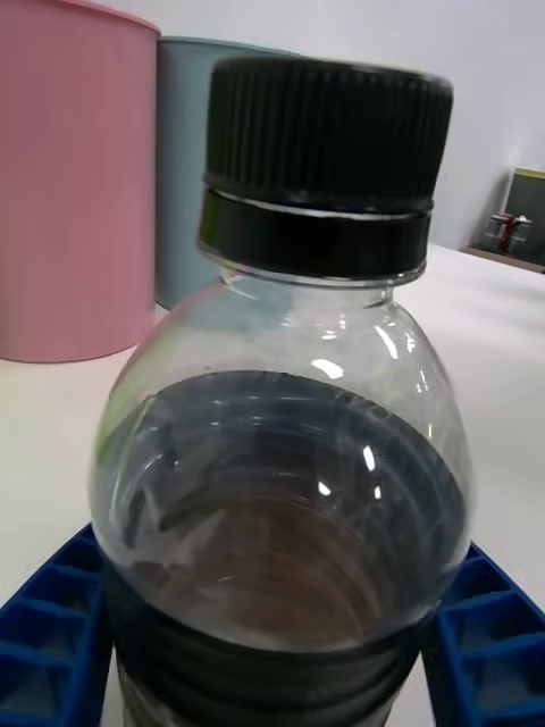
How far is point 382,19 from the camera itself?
2.212 feet

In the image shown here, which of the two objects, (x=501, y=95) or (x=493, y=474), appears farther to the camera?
(x=501, y=95)

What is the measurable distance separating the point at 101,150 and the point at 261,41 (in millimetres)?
367

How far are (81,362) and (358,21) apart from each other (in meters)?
0.636

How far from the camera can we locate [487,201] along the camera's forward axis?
1.374 m

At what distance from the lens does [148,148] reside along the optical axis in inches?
12.48

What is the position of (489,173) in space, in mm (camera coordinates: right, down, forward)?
(640, -562, 1293)

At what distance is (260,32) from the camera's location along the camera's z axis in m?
0.524

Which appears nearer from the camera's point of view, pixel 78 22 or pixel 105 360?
pixel 78 22

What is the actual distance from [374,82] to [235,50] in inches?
12.63

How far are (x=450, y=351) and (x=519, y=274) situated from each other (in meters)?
0.393

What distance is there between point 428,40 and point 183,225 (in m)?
0.703

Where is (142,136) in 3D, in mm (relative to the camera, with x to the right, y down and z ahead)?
(-88, -158, 305)

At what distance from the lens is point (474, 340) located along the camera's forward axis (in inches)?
17.93

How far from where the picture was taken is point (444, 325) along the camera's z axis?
0.484 m

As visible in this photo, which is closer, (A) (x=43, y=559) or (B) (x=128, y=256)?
(A) (x=43, y=559)

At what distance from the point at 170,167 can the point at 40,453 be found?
24.6 cm

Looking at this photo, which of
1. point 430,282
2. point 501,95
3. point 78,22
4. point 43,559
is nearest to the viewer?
point 43,559

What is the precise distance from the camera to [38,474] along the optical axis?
0.775ft

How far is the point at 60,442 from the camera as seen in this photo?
260mm

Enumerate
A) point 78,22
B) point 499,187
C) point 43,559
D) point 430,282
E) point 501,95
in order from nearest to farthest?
point 43,559 < point 78,22 < point 430,282 < point 501,95 < point 499,187

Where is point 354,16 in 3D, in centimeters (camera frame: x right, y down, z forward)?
(11.9, -49.7, 62.9)

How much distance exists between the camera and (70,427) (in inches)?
10.73
